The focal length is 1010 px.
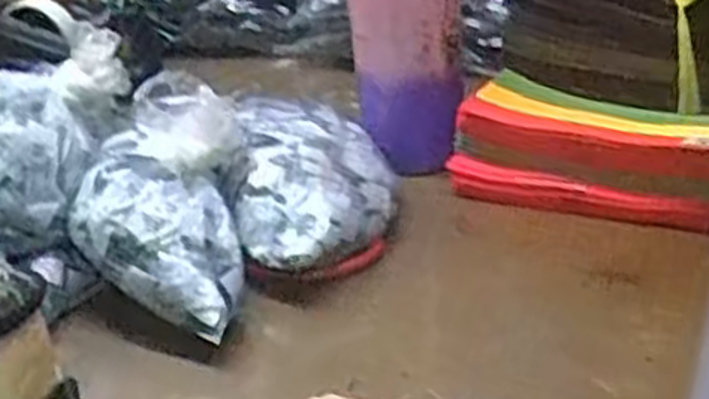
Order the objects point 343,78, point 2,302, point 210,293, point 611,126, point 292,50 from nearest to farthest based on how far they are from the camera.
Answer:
point 2,302 < point 210,293 < point 611,126 < point 343,78 < point 292,50

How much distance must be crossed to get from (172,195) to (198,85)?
0.087 metres

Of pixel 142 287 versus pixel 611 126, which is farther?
pixel 611 126

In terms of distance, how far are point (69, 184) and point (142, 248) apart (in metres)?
0.103

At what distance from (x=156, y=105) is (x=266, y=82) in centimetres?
55.0

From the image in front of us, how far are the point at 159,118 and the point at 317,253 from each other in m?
0.149

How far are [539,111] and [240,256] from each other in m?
0.278

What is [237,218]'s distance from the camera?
0.720 m

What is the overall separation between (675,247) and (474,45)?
0.393m

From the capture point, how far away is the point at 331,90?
112.3cm

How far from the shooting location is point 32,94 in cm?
75.6

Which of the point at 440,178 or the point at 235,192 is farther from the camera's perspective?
the point at 440,178

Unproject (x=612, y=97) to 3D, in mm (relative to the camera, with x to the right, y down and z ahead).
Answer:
(221, -87, 856)

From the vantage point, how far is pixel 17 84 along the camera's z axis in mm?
775

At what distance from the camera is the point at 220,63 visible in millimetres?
1288

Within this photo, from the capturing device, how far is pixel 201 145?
0.726 meters

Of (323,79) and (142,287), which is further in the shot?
(323,79)

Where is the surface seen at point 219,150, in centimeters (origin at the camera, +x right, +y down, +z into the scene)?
(-9.6, -3.5, 72.9)

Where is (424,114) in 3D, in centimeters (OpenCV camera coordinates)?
(6.0, -7.4, 87.4)

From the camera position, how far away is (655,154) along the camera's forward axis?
28.35 inches

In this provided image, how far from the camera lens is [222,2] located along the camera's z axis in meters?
1.237

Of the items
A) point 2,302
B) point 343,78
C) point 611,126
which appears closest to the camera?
point 2,302

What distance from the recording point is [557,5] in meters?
0.839
